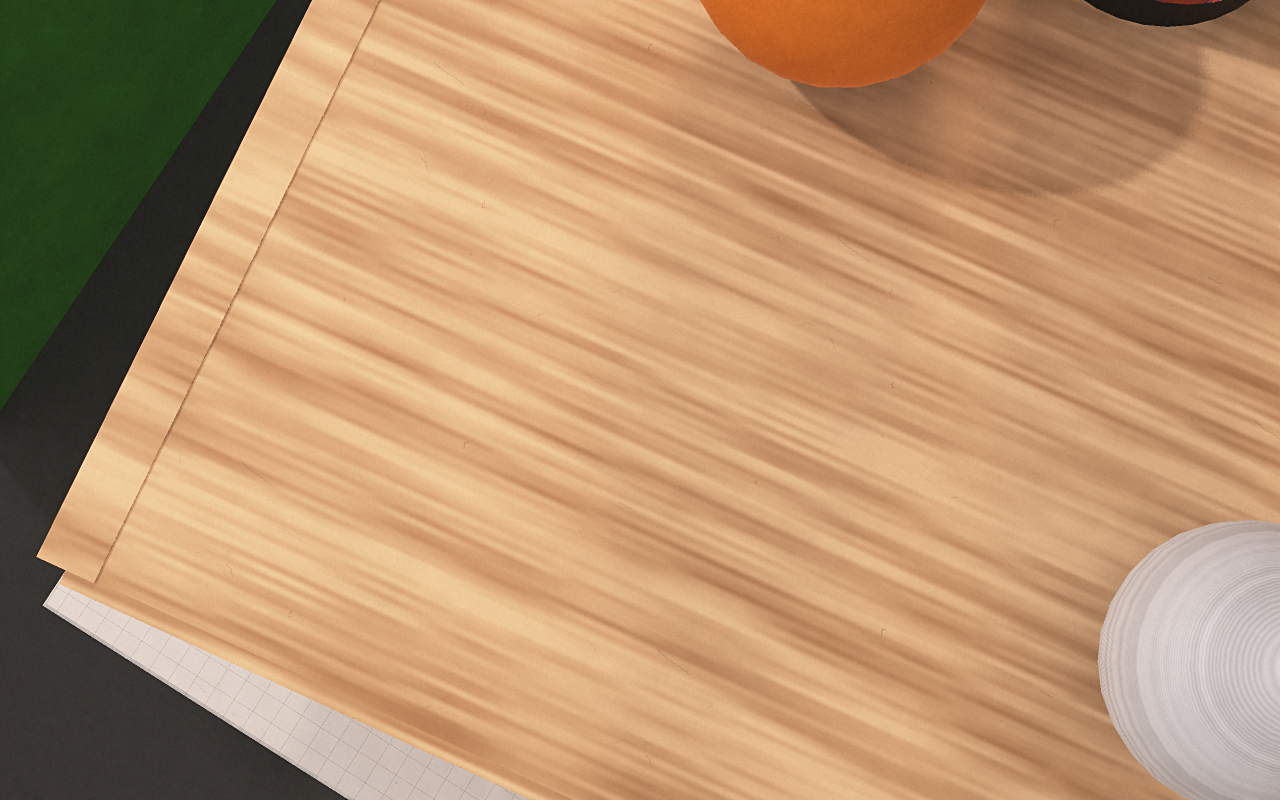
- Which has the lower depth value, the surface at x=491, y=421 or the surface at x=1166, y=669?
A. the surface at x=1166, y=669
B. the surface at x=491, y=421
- A.
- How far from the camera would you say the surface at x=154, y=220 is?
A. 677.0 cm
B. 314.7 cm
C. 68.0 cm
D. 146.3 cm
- D.
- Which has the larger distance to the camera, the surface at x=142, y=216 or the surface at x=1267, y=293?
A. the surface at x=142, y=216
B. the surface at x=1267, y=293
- A.
